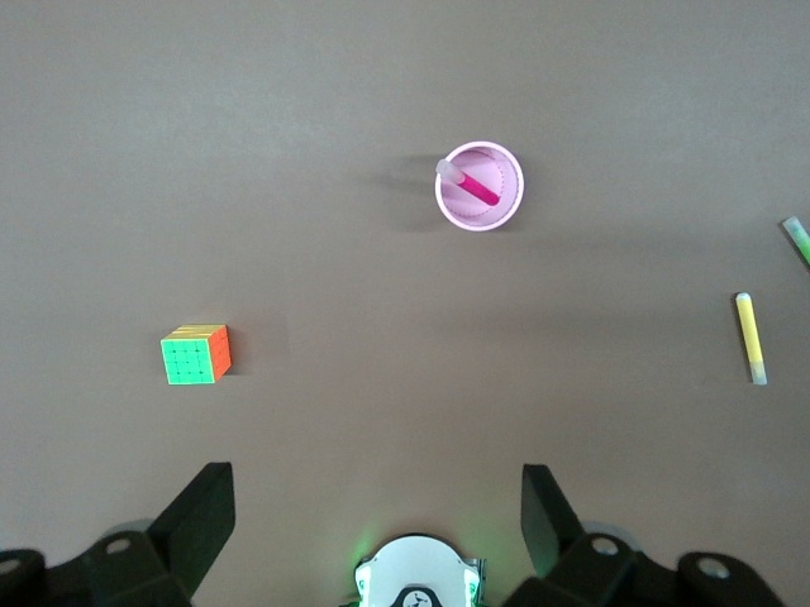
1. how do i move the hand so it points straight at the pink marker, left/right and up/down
2.0in right, then 6.7in up
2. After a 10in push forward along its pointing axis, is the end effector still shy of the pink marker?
yes
